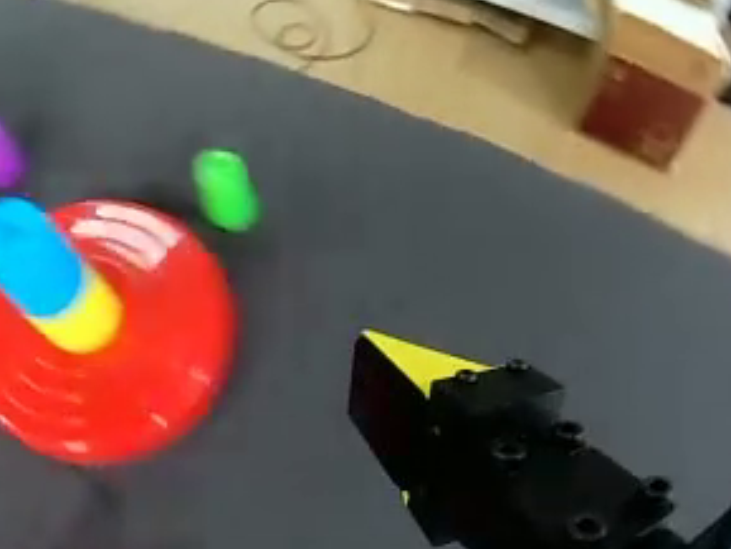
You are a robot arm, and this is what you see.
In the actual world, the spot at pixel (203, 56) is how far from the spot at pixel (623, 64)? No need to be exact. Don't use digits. one thousand one hundred sixty-eight millimetres
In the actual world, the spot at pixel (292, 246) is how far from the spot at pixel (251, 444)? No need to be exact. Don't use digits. one hundred twenty-nine millimetres
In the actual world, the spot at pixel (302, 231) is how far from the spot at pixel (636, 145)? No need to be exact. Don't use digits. one thousand three hundred thirty-one millimetres
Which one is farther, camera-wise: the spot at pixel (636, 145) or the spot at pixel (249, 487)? the spot at pixel (636, 145)
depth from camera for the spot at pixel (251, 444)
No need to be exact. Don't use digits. two hundred ninety-one millimetres
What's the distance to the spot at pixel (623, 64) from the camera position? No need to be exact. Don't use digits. one thousand one hundred eighty-eight millimetres
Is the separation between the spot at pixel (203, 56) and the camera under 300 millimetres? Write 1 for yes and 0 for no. 0
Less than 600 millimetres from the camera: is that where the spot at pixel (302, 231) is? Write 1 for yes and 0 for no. 1
